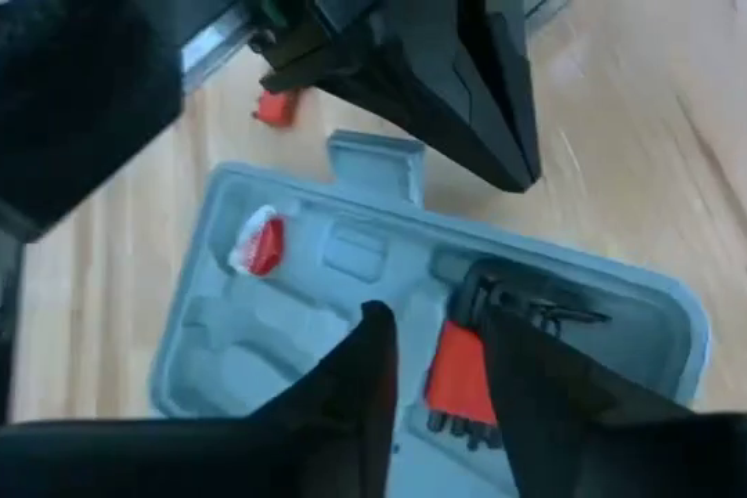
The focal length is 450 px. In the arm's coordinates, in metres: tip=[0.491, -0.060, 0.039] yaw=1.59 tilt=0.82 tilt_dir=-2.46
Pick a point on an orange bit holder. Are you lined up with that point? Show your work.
Orange bit holder: pixel (461, 374)
Where the gripper would land if lowered vertically: (513, 337)
Offset right in the image ≈ -0.011 m
Offset up in the image ≈ -0.012 m
Image right, in the arm's axes = (cos(yaw), sin(yaw)) = (cos(1.59), sin(1.59)) = (-0.019, 1.000)
Image up, in the arm's axes = (-sin(yaw), cos(yaw)) = (-1.000, -0.019)
Move = offset right × image right + offset up × image up = -0.011 × (-0.019, 1.000) + (-0.012) × (-1.000, -0.019) = (0.012, -0.011) m
Target = tip + move = (0.491, -0.060) + (0.012, -0.011) = (0.503, -0.071) m
Distance to move = √(0.012² + (-0.011)²) = 0.016 m
Lined up (within 0.02 m)? 0.016 < 0.02, so yes
